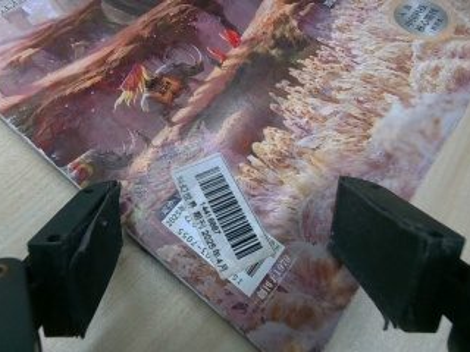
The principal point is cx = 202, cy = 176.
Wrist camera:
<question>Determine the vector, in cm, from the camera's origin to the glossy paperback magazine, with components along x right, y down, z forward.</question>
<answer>(0.7, -3.1, 13.1)</answer>
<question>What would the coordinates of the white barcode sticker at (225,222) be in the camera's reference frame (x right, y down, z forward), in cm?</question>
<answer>(0.8, 1.6, 11.0)</answer>
